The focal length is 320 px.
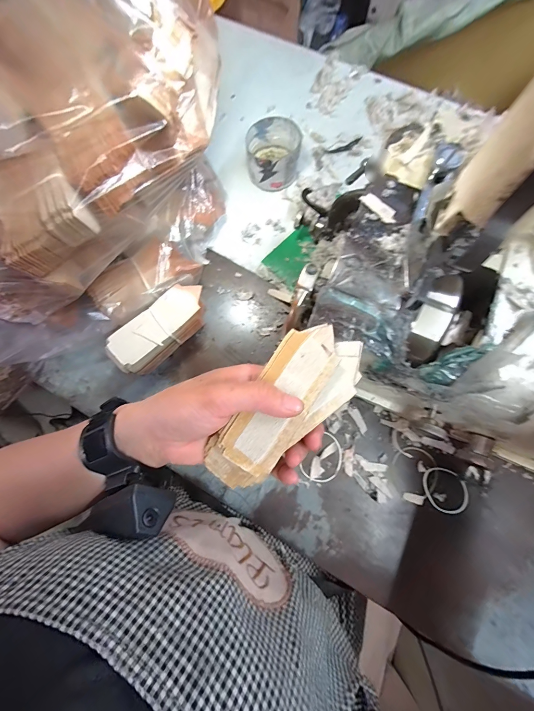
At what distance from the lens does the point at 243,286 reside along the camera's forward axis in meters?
0.406

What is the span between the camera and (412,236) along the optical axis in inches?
10.14

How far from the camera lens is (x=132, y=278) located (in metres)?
0.364

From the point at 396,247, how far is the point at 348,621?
0.390 metres

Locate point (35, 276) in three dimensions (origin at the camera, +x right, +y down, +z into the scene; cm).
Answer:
(-20.7, -7.1, 28.4)

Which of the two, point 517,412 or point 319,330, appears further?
point 517,412

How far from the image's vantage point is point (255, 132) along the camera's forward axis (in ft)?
1.347

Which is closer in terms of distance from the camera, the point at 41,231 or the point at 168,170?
the point at 41,231

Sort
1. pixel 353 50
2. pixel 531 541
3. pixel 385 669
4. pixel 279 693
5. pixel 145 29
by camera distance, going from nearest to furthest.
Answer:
pixel 279 693 < pixel 145 29 < pixel 531 541 < pixel 353 50 < pixel 385 669

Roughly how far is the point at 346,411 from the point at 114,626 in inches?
11.07

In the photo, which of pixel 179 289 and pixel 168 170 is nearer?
pixel 168 170

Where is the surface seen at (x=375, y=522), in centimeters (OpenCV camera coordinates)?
(11.9, 18.4, 34.8)

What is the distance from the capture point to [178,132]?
0.281 meters

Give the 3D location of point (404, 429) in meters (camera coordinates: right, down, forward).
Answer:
(0.159, 0.085, 0.364)

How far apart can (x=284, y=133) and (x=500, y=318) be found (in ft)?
1.137

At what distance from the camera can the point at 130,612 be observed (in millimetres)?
171

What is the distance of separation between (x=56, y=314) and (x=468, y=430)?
0.448 m

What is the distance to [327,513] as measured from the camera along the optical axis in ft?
1.152

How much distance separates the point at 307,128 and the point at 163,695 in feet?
1.907

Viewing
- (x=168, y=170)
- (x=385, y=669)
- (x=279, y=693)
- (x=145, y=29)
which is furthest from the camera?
(x=385, y=669)

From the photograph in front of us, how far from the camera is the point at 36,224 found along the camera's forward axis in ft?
0.858

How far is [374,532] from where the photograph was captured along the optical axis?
1.139 ft

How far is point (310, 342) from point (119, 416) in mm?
146
